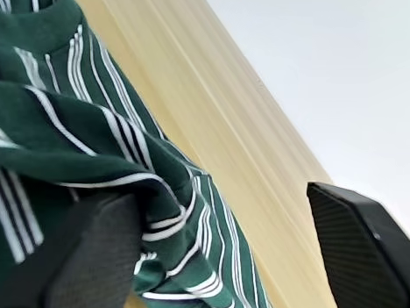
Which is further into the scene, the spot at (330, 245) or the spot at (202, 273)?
the spot at (202, 273)
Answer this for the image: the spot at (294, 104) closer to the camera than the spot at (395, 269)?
no
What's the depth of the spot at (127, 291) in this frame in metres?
0.080 m
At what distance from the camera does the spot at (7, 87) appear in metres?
0.094 m
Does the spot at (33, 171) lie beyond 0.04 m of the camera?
yes
